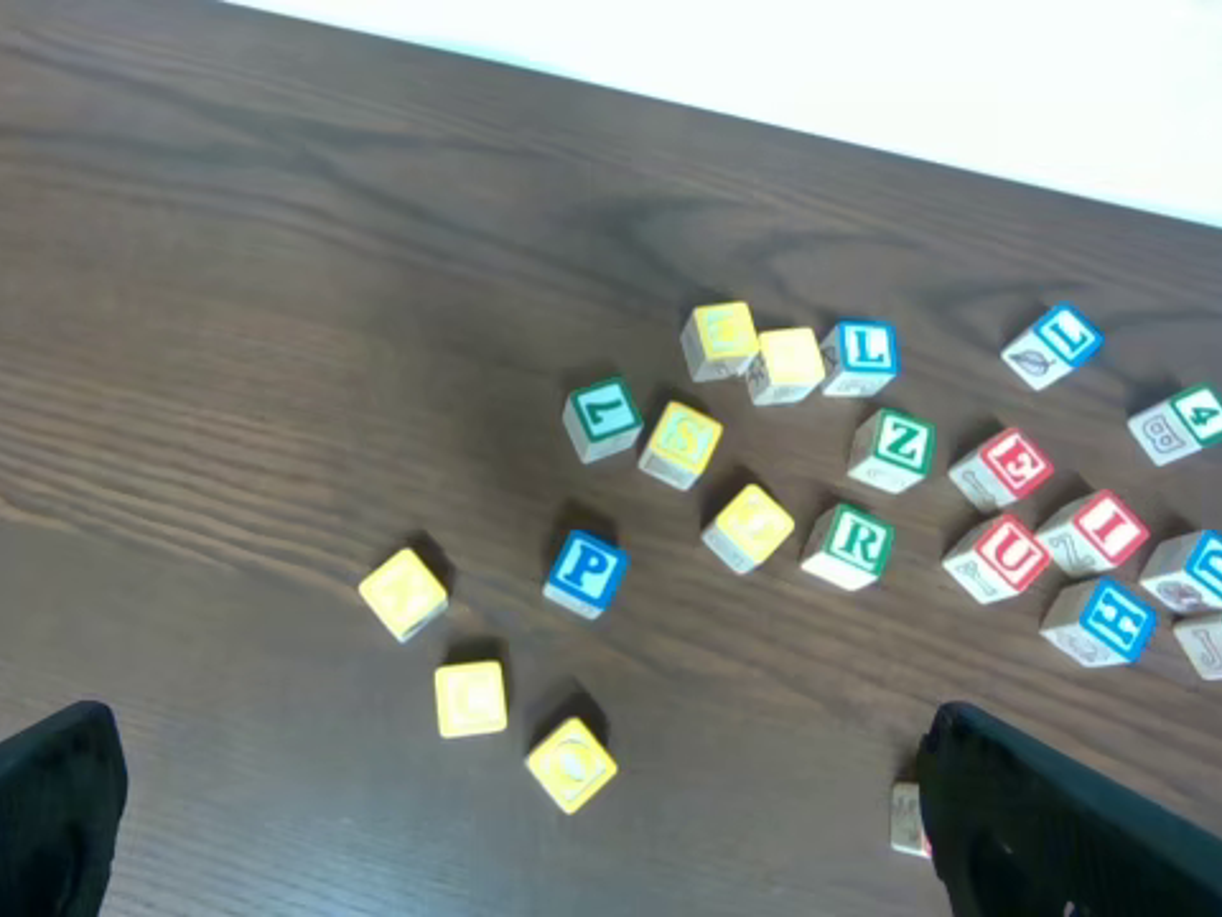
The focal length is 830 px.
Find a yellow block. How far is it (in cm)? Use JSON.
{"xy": [472, 711], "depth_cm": 36.9}
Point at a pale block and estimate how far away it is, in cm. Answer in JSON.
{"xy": [721, 334], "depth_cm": 43.8}
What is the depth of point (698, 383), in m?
0.46
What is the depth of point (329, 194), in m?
0.49
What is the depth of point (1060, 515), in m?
0.43
